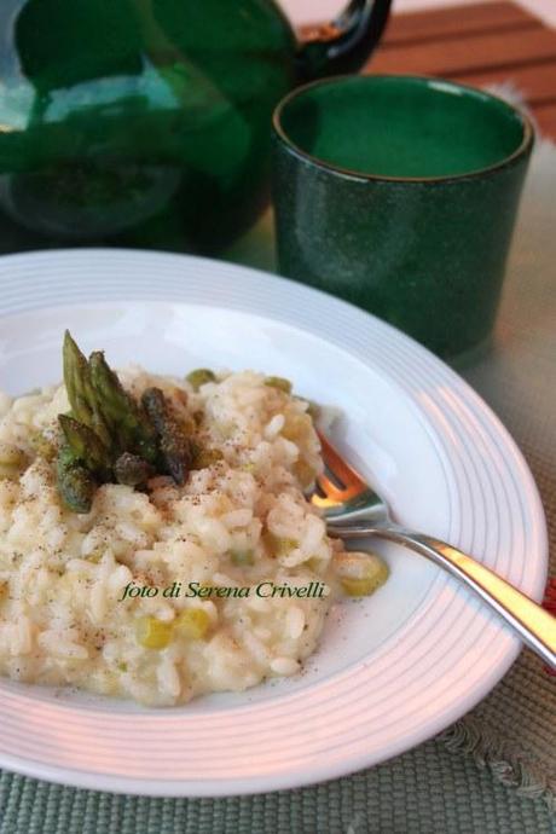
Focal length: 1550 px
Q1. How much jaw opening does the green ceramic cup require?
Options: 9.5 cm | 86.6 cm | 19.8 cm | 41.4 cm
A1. 9.5 cm

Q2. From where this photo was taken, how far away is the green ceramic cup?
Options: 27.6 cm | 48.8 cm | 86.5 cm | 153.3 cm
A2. 48.8 cm

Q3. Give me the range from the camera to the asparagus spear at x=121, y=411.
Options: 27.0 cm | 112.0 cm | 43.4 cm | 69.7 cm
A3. 43.4 cm

